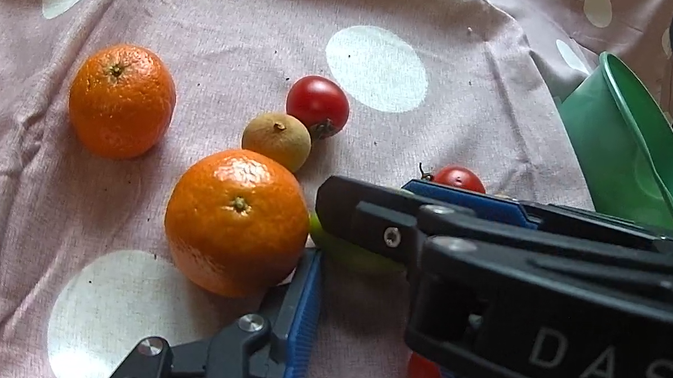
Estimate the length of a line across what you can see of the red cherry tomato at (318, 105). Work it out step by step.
Actual size ≈ 2.9 cm
Edges: (295, 82), (342, 128)
Apparent size = √((342 - 295)² + (128 - 82)²) = 66 px
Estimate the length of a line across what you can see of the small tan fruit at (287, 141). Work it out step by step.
Actual size ≈ 2.6 cm
Edges: (248, 123), (309, 152)
Apparent size = √((309 - 248)² + (152 - 123)²) = 68 px
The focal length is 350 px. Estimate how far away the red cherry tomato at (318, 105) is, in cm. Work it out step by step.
Distance from the camera = focal length × actual size / apparent size = 350 × 2.9 / 66 = 15.4 cm
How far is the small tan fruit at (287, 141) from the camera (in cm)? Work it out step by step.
Distance from the camera = focal length × actual size / apparent size = 350 × 2.6 / 68 = 13.4 cm
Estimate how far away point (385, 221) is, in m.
0.089
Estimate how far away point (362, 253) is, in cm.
11.3
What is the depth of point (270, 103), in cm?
15.6
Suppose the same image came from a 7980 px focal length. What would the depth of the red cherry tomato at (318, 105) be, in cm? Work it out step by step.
Distance from the camera = focal length × actual size / apparent size = 7980 × 2.9 / 66 = 350.6 cm
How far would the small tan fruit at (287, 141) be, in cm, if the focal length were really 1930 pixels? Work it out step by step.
Distance from the camera = focal length × actual size / apparent size = 1930 × 2.6 / 68 = 73.8 cm
